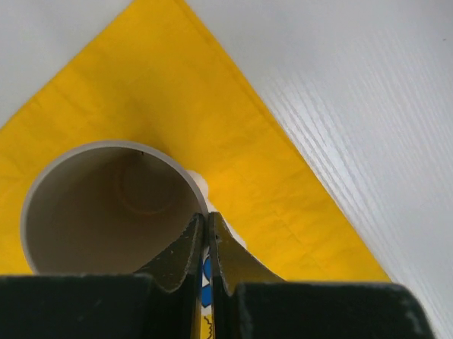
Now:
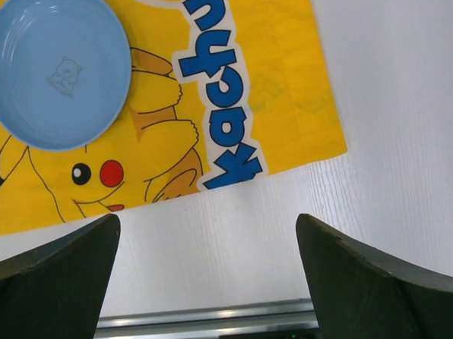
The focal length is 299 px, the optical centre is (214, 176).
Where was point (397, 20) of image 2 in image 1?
[430, 170]
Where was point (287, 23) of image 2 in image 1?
[303, 216]
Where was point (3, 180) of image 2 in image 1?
out of view
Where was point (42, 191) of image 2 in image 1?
out of view
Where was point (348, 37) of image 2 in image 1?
[380, 206]
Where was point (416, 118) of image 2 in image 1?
out of view
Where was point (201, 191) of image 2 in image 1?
out of view
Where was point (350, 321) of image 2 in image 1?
on the gripper
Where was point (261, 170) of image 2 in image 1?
out of view
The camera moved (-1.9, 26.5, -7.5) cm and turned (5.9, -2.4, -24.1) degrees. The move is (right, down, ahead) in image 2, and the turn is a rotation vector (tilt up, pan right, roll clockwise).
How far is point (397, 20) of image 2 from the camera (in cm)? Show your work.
Same point in image 1: (430, 170)
Lens distortion: small
Corrected for the turn = (430, 170) rotated by (-5.9, 2.4, 24.1) degrees = (430, 296)
Parallax in y = 296 - 20 = 276 px
Pixels from centre = 296 - 176 = 120 px
Depth = (focal length * move down - pixels from centre * move ahead) / parallax = (299 * 26.5 - 120 * (-7.5)) / 276 = (7923.5 - (-900)) / 276 = 8823.5 / 276 = 32.0 cm
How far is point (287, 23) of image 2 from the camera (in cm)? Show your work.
Same point in image 1: (303, 216)
Lens distortion: small
Corrected for the turn = (303, 216) rotated by (-5.9, 2.4, 24.1) degrees = (287, 285)
Parallax in y = 285 - 23 = 262 px
Pixels from centre = 285 - 176 = 109 px
Depth = (focal length * move down - pixels from centre * move ahead) / parallax = (299 * 26.5 - 109 * (-7.5)) / 262 = (7923.5 - (-817.5)) / 262 = 8741 / 262 = 33.4 cm
